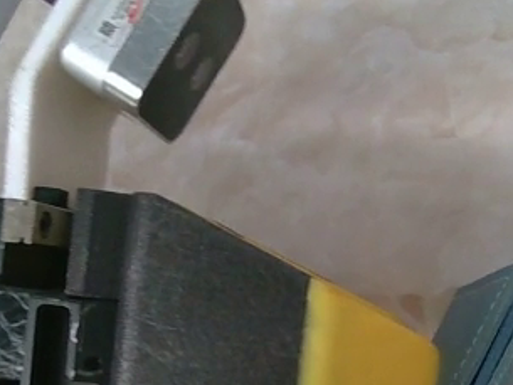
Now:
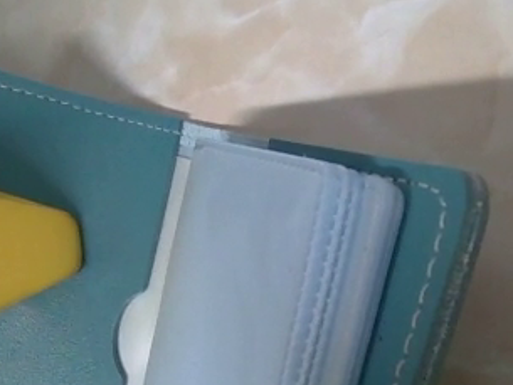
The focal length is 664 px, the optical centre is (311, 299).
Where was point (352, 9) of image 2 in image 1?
out of view
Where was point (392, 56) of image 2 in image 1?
out of view
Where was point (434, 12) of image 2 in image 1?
out of view
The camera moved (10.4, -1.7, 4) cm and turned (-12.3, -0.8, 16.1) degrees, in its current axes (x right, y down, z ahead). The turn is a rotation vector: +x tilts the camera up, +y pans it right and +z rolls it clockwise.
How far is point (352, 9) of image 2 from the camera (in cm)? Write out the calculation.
In image 1: out of view, so can't triangulate
Depth ≈ 12.3 cm
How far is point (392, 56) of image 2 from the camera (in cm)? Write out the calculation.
In image 1: out of view, so can't triangulate
Depth ≈ 11.7 cm
